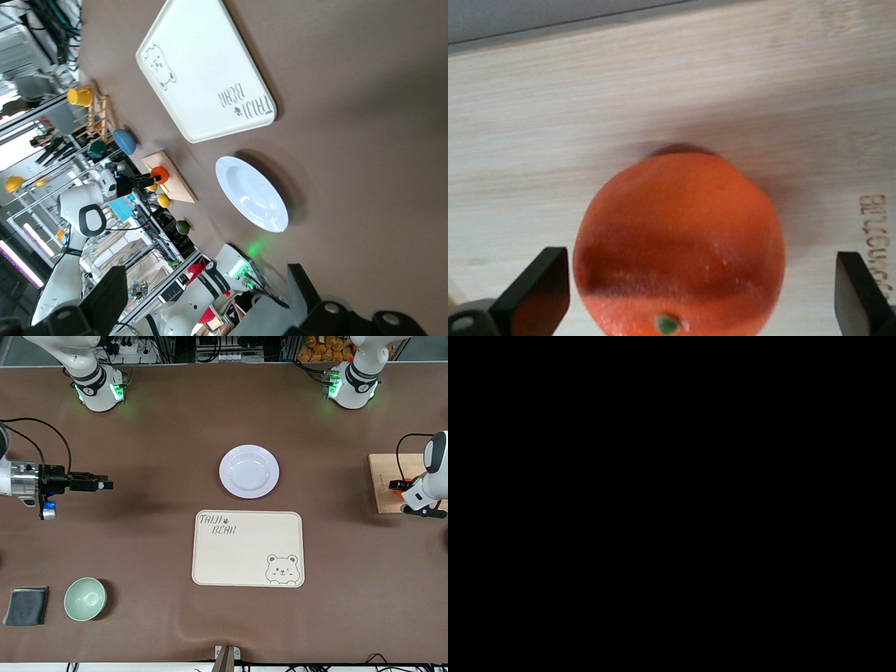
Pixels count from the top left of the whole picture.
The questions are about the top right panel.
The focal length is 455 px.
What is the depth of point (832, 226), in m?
0.190
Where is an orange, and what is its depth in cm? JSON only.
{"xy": [680, 258], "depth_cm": 13.5}
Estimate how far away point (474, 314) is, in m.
0.107
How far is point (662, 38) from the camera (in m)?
0.159
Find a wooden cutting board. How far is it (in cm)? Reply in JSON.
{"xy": [822, 88], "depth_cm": 16.1}
